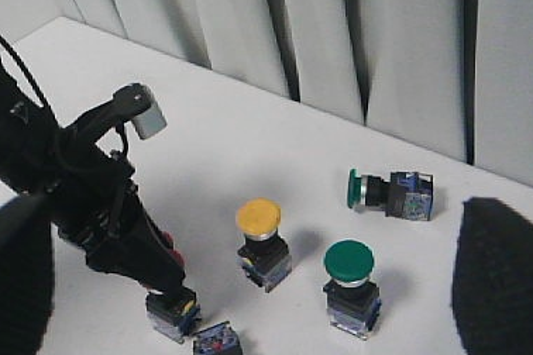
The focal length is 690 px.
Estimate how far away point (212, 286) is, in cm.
62.0
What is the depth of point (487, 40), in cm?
57.3
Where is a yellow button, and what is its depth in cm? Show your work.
Position in the image: (260, 214)
Edge pixels: (237, 217), (279, 217)
Size in the image = 279 - 237 = 42 px
Actual size ≈ 3.5 cm
Distance from the camera = focal length * actual size / size in the image = 690 * 3.5 / 42 = 57.5 cm
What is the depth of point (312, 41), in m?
0.724
